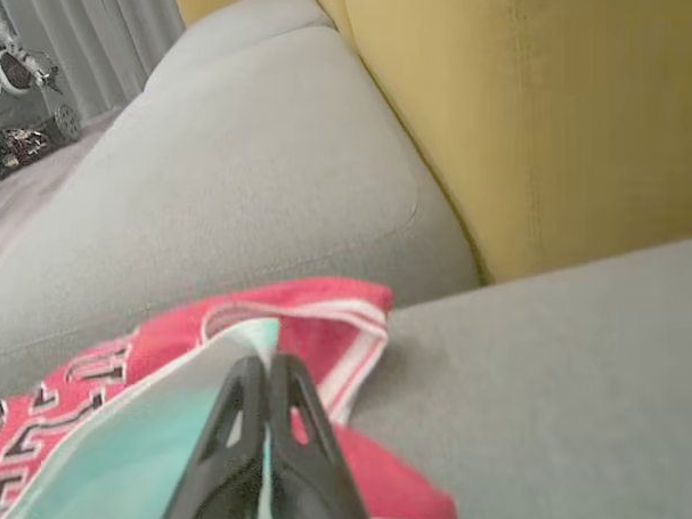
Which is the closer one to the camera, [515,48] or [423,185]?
[515,48]

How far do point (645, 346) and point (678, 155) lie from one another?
202 mm

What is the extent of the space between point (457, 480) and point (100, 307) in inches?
15.89

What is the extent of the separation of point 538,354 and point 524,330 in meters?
0.022

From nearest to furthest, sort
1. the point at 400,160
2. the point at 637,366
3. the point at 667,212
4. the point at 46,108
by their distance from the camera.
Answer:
the point at 637,366 < the point at 667,212 < the point at 400,160 < the point at 46,108

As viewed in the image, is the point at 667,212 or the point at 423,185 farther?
the point at 423,185

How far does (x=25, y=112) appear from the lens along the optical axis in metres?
3.009

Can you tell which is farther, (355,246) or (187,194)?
(187,194)

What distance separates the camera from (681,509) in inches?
7.43

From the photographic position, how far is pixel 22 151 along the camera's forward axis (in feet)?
9.612

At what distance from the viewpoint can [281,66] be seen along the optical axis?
1070mm

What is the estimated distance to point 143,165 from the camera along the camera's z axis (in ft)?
2.516

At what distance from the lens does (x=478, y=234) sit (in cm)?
54.0

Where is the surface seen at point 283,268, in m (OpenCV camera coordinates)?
(-0.055, 0.008, 0.490)

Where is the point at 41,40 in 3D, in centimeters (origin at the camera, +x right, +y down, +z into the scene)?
(-184.6, -134.0, 332.7)

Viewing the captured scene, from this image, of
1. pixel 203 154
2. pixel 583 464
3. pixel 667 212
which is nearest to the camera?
pixel 583 464

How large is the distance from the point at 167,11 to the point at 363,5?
2.816 meters

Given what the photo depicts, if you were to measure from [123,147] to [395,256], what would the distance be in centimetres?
61.4

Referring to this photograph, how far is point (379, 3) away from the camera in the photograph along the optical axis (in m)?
0.803

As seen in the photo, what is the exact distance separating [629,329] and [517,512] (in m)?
0.119

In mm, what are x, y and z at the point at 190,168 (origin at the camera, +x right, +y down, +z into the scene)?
(-191, -112, 686)

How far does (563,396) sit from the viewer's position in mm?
244

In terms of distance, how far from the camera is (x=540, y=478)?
20.9cm
